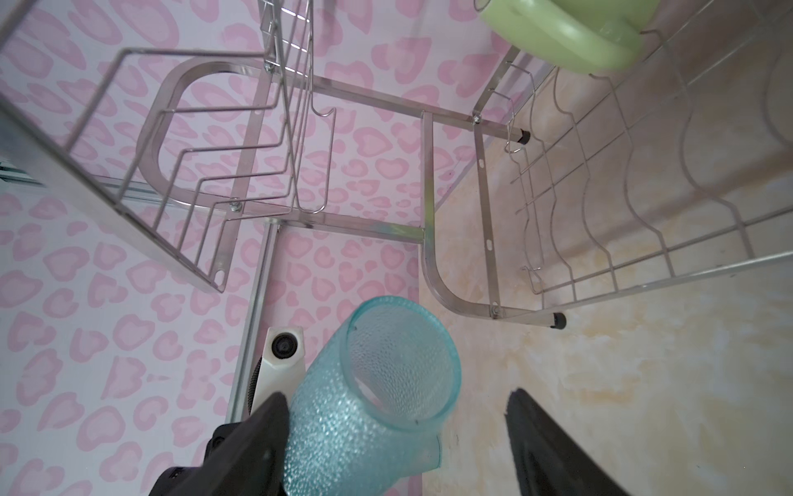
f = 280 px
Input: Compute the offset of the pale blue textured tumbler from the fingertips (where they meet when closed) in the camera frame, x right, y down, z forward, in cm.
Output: (-1.3, 1.9, 0.9)
